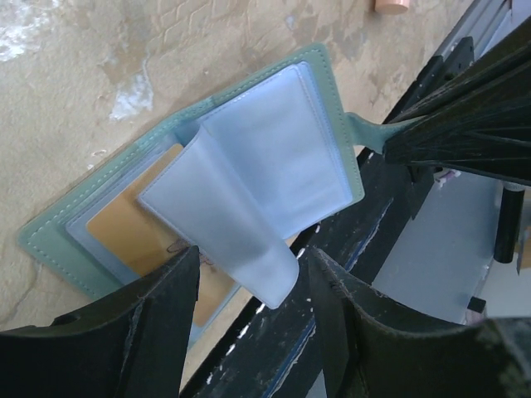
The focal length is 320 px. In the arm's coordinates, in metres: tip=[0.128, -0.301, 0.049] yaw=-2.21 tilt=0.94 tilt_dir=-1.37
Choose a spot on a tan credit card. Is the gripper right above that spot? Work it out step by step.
Tan credit card: at (128, 230)
Going straight down, the gripper lands at: (235, 248)
Gap right in the image ≈ -0.046 m
Gap up in the image ≈ 0.015 m
Image right, in the arm's axes = (cos(yaw), sin(yaw)) = (cos(-2.21), sin(-2.21)) = (-0.597, -0.803)
Image up, in the arm's axes = (-sin(yaw), cos(yaw)) = (0.803, -0.597)
Move = gap right * image right + gap up * image up = -0.046 * (-0.597, -0.803) + 0.015 * (0.803, -0.597) = (0.040, 0.028) m
New position = tip + move = (0.128, -0.301) + (0.040, 0.028) = (0.168, -0.273) m
Distance to move = sqrt(0.040^2 + 0.028^2) = 0.049 m
Lined up (within 0.02 m)? 0.049 >= 0.02, so no
